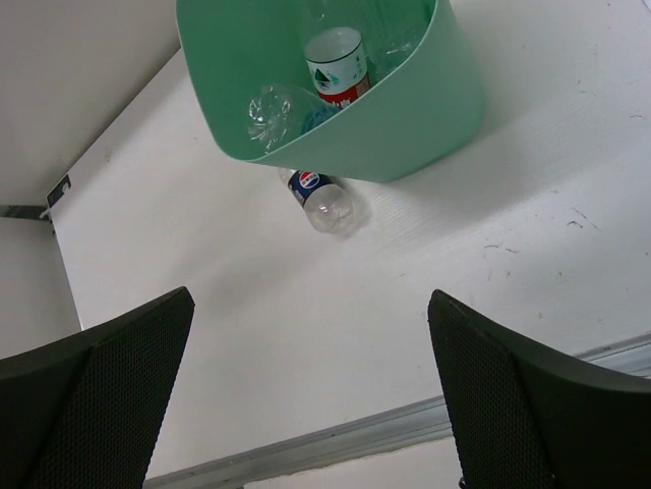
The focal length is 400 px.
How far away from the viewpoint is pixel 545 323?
1.437 ft

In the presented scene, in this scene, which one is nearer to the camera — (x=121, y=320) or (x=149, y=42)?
(x=121, y=320)

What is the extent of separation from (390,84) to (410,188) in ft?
0.865

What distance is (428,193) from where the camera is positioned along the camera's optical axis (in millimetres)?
500

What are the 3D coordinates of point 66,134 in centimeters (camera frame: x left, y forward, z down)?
(53.6, 81.4, -23.9)

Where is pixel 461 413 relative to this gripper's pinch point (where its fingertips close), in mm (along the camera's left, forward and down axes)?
(-45, -36, 30)

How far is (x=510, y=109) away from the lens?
45.0 cm

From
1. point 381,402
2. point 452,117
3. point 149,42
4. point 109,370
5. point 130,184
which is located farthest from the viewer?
point 130,184

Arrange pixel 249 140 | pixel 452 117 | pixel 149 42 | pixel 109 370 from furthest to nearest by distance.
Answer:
pixel 149 42 > pixel 452 117 > pixel 249 140 > pixel 109 370

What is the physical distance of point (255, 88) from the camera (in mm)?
385

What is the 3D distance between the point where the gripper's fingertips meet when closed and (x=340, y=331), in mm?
432

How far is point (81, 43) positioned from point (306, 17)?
1.509 feet

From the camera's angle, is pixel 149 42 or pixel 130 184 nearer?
pixel 149 42

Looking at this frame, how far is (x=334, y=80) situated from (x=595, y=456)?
0.355m

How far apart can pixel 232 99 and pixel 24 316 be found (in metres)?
0.849

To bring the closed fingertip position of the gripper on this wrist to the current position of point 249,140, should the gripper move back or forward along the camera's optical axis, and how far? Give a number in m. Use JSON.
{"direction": "forward", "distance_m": 0.201}

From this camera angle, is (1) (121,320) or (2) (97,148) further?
(2) (97,148)

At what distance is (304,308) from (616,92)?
0.456 m

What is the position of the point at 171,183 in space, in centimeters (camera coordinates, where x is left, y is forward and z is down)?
(28.8, 74.0, -12.4)

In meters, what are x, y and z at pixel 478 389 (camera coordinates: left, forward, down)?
(-0.039, 0.101, 0.035)

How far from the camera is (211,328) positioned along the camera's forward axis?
70.0 centimetres

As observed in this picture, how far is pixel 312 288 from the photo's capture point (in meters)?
0.591

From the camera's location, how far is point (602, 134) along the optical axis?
0.406m

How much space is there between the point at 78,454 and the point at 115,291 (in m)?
0.858

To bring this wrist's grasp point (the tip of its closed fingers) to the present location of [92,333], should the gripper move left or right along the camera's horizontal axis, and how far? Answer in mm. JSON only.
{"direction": "left", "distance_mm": 52}

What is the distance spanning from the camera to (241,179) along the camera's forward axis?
2.145 ft

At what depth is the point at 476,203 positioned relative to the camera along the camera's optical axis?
471 mm
